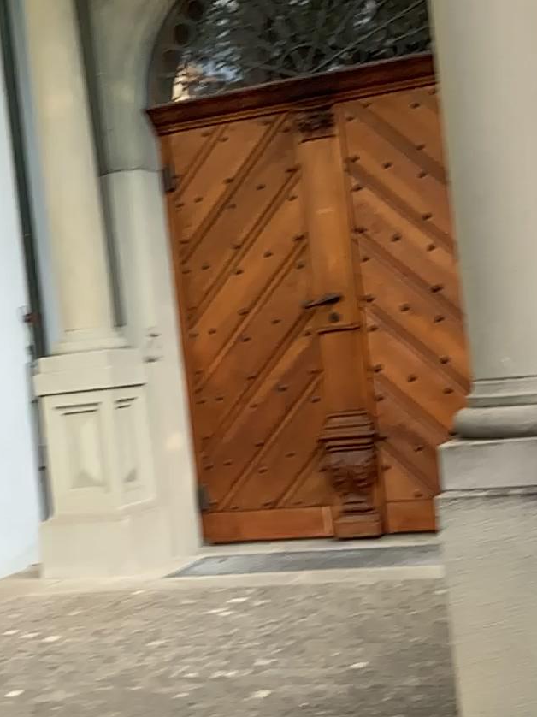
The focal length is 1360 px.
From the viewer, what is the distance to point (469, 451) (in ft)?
9.68

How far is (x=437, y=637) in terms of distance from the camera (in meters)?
4.45

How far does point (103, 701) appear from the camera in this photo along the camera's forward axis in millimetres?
4117

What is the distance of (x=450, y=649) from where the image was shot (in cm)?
304

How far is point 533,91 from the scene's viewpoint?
116 inches

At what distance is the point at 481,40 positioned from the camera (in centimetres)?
295
